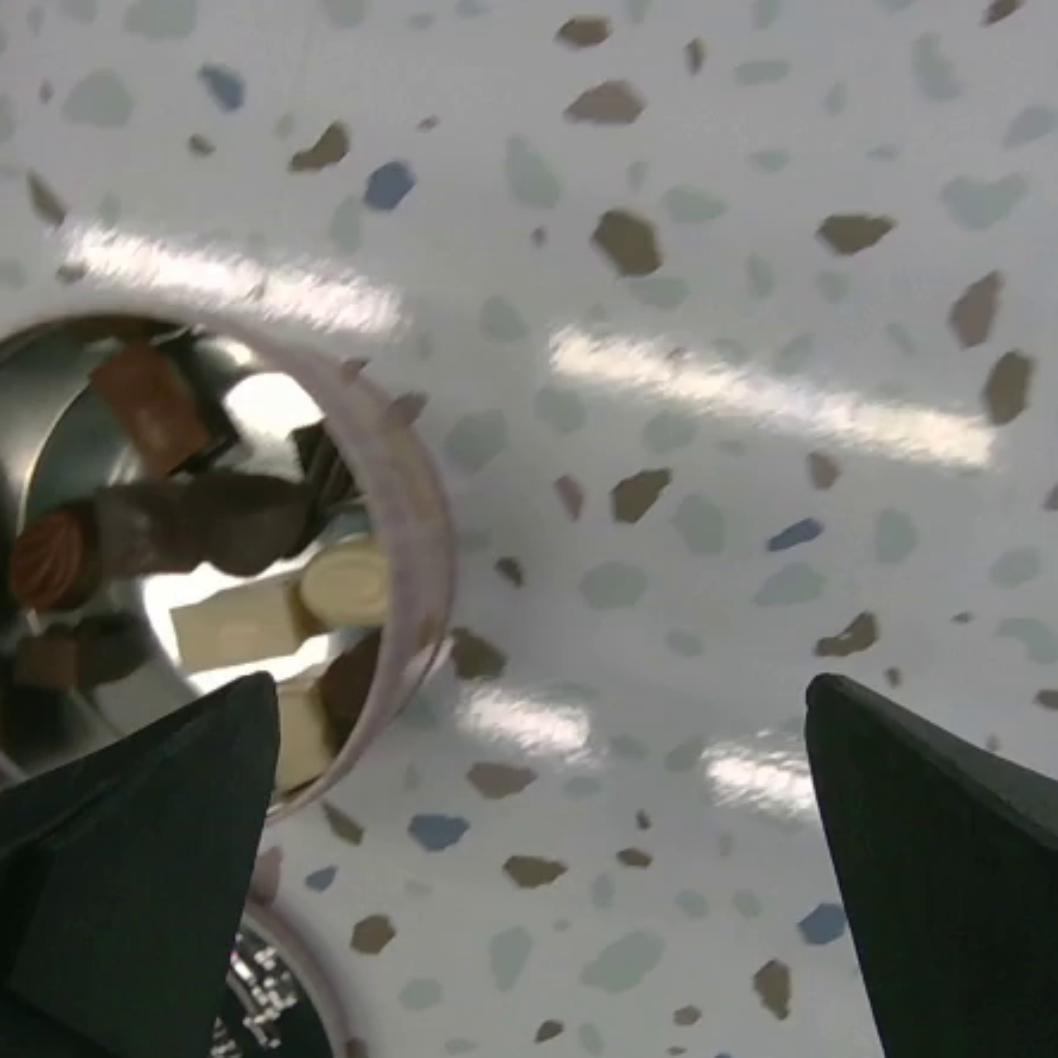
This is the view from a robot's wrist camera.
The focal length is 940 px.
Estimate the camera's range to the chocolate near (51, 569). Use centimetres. Roughly 26.9 centimetres
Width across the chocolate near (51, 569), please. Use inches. Roughly 1.0 inches
